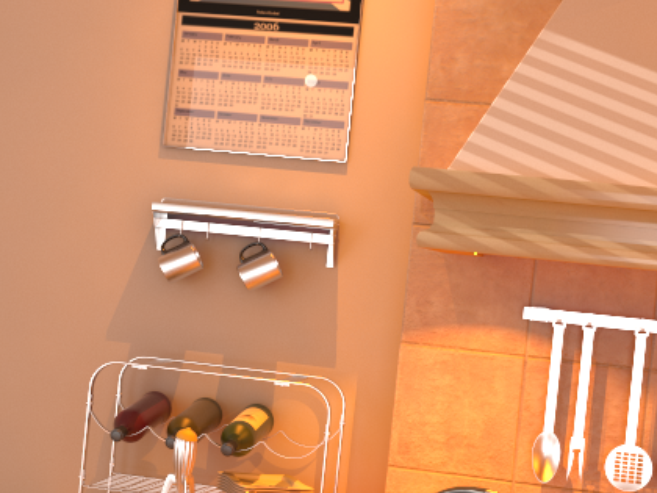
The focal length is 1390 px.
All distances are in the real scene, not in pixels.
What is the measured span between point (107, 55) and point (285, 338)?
0.76m

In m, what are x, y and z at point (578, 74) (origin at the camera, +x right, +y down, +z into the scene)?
(0.43, -0.30, 2.42)

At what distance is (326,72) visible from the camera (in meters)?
3.04

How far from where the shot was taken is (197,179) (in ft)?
10.1

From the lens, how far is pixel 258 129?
10.0 feet

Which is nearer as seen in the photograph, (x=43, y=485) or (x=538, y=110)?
(x=538, y=110)

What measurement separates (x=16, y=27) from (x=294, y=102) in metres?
0.68

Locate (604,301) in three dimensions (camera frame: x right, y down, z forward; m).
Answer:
(0.55, 0.11, 2.79)

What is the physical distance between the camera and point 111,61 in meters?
3.12

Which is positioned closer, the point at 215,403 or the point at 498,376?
the point at 498,376

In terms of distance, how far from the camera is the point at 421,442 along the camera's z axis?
2.84 meters

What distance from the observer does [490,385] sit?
9.26ft

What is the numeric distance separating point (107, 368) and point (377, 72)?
0.89 meters

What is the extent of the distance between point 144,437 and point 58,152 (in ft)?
2.21

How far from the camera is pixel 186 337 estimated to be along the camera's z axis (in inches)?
121

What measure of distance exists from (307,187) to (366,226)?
0.52 feet

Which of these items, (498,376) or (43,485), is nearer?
(498,376)

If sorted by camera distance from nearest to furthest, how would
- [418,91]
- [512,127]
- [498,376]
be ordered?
1. [512,127]
2. [498,376]
3. [418,91]

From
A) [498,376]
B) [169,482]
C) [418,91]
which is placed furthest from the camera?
[418,91]

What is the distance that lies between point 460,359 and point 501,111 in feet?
2.09

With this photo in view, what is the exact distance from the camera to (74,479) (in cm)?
311

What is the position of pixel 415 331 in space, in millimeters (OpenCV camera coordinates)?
(178, 173, 2850)

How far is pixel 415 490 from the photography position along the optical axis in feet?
9.32
